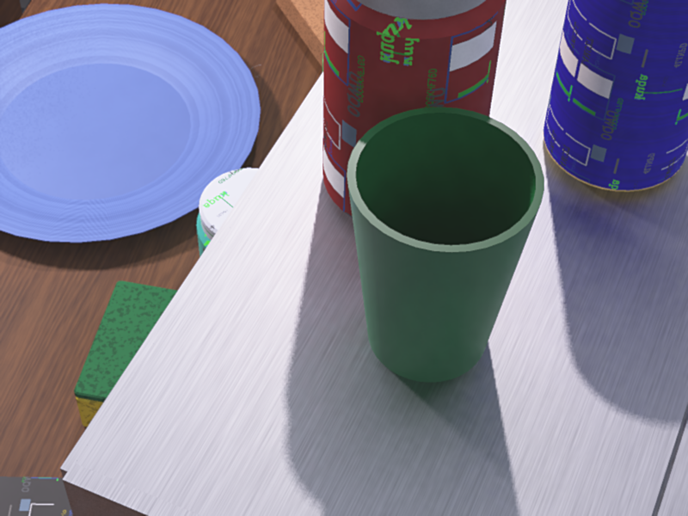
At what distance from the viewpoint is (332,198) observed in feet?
1.876

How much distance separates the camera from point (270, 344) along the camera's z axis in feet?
1.739

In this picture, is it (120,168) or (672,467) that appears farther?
(120,168)

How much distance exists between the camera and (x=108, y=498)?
48.4 cm

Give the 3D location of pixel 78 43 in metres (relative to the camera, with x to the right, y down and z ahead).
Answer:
(-0.218, -0.176, 1.071)

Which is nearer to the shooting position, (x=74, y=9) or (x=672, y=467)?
(x=672, y=467)

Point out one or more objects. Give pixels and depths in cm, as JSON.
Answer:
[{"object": "plate", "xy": [115, 120], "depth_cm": 102.3}]

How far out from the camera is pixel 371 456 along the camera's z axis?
498 millimetres

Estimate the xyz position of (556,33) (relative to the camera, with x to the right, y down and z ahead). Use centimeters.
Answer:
(10.7, -11.3, 65.5)

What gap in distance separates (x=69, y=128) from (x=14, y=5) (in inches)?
20.43

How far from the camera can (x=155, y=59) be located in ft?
3.490

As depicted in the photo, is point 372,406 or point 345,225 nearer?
point 372,406

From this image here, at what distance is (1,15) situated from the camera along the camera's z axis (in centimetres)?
144.8

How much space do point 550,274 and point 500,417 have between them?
0.077m

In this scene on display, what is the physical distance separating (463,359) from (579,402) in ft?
0.163

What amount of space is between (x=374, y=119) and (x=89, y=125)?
550mm

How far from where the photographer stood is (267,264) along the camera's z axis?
0.557 m

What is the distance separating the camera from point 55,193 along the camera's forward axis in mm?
973
